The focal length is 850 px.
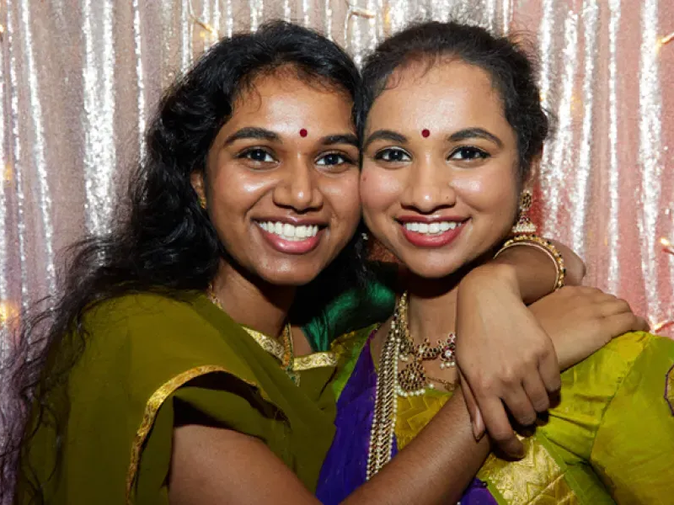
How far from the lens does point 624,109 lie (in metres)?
2.51

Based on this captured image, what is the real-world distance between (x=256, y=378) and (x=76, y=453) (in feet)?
1.16

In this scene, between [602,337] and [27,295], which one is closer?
[602,337]

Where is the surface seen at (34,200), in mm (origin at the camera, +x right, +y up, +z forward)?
(-903, 155, 2612)

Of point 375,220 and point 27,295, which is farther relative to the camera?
point 27,295

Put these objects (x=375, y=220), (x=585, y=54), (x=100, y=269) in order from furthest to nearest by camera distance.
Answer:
(x=585, y=54) → (x=100, y=269) → (x=375, y=220)

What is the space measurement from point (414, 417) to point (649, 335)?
482mm

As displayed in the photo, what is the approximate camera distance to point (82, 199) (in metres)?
2.61

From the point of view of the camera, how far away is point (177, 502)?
157cm

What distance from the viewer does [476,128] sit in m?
1.61

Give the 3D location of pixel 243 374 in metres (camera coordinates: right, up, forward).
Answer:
(-0.17, -0.22, 1.59)

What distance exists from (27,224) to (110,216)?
9.9 inches

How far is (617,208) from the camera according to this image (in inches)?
100

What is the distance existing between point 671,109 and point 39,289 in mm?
1985

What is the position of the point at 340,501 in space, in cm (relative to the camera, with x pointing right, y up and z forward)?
(1, -49, 169)

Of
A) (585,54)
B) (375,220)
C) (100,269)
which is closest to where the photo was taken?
(375,220)

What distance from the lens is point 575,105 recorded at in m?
2.53

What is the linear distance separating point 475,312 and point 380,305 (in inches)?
30.3

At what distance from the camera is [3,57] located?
101 inches

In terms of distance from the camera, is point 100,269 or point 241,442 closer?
point 241,442

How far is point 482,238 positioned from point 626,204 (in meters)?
1.09

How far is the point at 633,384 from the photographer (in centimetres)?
147

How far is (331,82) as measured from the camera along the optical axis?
6.03 feet
